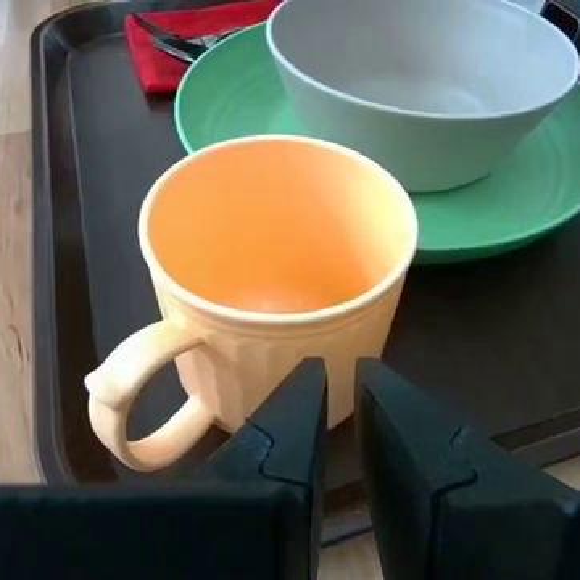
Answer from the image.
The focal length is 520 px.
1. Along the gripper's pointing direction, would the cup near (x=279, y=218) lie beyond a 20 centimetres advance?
No
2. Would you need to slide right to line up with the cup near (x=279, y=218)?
No
